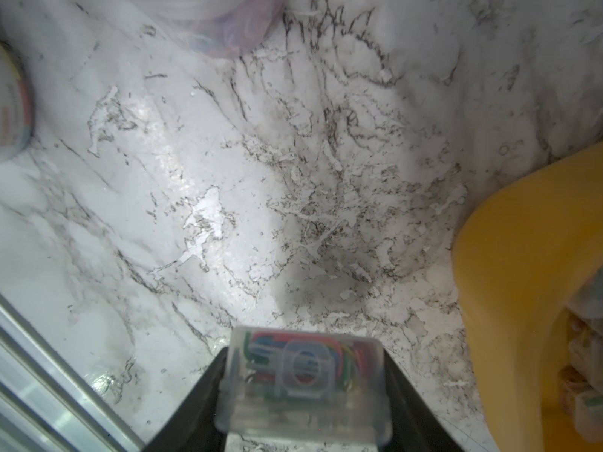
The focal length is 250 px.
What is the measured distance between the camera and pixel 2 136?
0.335ft

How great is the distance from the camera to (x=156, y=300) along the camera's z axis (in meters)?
0.15

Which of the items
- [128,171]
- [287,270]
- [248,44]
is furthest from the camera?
[287,270]

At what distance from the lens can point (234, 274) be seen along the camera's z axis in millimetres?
148

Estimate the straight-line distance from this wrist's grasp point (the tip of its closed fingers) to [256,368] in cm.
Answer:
2.9

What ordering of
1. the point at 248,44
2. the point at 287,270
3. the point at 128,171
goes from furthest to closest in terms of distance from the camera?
the point at 287,270 → the point at 128,171 → the point at 248,44

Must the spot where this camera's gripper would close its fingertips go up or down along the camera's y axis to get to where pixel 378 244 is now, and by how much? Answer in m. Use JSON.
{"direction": "up", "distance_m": 0.038}

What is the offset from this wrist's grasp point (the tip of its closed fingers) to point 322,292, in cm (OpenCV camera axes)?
(1.2, -1.0, 6.2)

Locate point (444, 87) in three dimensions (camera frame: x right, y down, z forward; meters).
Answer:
(0.070, -0.063, 0.122)

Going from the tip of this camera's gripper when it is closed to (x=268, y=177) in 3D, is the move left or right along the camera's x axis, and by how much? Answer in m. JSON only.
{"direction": "left", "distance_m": 0.018}

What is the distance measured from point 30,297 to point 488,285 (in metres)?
0.23

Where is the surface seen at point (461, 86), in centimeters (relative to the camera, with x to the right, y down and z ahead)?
(7.9, -6.4, 12.2)

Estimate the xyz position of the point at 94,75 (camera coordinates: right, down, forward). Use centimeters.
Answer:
(-8.9, -6.0, 10.7)

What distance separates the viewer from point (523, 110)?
0.13m

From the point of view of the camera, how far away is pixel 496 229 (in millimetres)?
121

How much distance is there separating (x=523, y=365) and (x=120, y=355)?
210 millimetres

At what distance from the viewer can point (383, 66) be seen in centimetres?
11.6

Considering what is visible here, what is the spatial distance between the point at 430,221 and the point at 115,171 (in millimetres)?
168

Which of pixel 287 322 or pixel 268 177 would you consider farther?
pixel 287 322

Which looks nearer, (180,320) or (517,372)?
(517,372)

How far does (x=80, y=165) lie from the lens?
0.393ft

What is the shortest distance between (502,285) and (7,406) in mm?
293

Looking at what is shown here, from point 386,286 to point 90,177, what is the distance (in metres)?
0.17

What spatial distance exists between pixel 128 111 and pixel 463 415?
0.31 m

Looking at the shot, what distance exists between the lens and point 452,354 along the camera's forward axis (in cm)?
18.8

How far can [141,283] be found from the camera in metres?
0.14

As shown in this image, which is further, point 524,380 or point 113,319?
point 113,319
